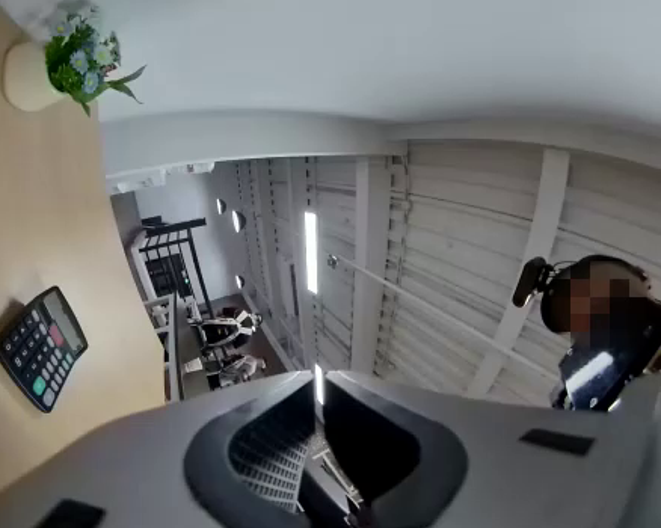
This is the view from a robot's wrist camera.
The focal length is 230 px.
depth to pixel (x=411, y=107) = 1.110 metres.
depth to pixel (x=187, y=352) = 1.287 metres.
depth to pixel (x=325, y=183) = 3.244 metres.
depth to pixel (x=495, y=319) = 1.727 metres.
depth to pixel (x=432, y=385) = 2.571 metres.
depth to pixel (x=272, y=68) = 0.582 metres.
